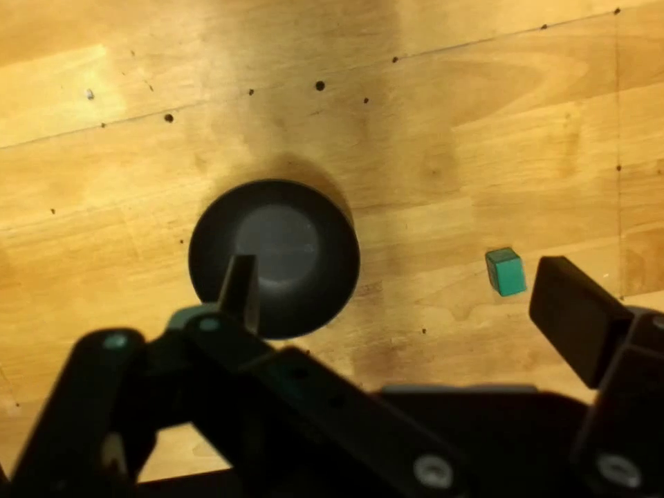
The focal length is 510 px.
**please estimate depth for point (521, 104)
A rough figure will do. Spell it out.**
Five hundred thirty-one millimetres.

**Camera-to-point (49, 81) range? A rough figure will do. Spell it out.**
Five hundred eighteen millimetres.

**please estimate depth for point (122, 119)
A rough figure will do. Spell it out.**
Five hundred twenty-nine millimetres.

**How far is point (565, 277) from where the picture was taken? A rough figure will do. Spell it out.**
One hundred forty-seven millimetres.

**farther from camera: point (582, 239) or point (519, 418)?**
Point (582, 239).

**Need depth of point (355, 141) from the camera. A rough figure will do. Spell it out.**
Five hundred thirty-nine millimetres.

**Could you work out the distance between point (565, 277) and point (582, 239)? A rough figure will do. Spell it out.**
Four hundred seventy millimetres.

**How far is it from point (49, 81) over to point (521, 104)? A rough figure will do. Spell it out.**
Four hundred ninety millimetres.

